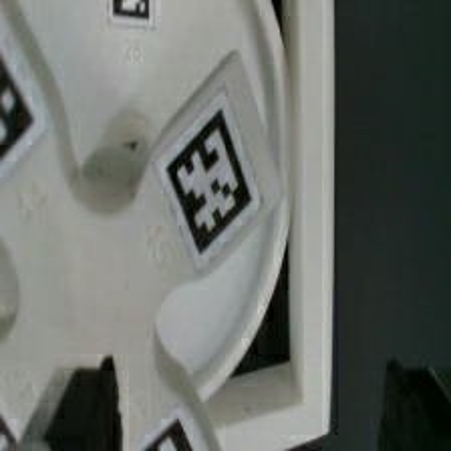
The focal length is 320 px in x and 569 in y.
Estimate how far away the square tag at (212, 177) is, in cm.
9.8
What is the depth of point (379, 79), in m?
0.221
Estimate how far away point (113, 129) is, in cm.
19.9
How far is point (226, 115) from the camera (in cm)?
9.8
